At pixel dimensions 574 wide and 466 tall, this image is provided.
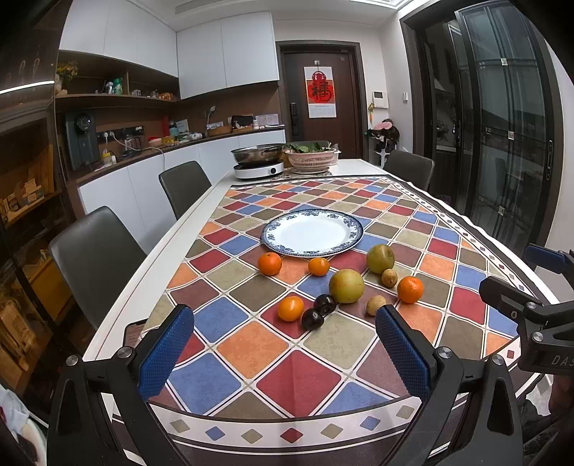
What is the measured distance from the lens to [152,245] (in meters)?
1.172

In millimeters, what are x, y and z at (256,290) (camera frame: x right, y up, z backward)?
(-44, -74, -338)

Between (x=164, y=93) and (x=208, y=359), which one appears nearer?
(x=208, y=359)

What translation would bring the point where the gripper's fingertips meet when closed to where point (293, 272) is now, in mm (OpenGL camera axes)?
(15, -14, -240)

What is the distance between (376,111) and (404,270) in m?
2.472

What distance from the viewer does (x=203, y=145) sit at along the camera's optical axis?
195.0 centimetres

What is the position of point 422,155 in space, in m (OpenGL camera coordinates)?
(1.328, 0.855, -1.702)

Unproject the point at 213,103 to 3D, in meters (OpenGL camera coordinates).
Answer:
(-0.767, 1.523, -1.957)

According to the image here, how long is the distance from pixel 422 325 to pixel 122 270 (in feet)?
3.028

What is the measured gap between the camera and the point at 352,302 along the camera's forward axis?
27.8cm

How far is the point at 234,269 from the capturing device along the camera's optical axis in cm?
39.5

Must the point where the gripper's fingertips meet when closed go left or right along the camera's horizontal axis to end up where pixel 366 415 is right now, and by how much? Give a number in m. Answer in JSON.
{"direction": "right", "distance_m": 0.079}

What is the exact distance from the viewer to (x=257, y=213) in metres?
0.620

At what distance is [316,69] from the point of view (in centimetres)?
195.8

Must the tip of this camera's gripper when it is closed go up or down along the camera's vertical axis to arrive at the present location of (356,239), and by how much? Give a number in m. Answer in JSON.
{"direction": "up", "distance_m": 0.042}

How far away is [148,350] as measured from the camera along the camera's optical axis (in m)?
0.065

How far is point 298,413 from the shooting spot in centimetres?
16.8

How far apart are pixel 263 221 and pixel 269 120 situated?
1.967 m

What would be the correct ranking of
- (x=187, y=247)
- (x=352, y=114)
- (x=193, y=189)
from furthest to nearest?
(x=352, y=114)
(x=193, y=189)
(x=187, y=247)

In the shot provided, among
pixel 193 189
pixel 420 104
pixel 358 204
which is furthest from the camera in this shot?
pixel 420 104

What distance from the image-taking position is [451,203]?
1.480 meters

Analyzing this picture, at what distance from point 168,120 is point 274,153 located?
1881 mm

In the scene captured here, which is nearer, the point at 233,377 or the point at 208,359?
the point at 233,377

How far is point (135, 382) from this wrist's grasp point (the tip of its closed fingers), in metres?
0.096

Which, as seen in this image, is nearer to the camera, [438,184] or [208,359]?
[208,359]

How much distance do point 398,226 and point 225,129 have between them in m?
2.068

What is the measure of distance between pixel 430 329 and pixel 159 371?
0.293 meters
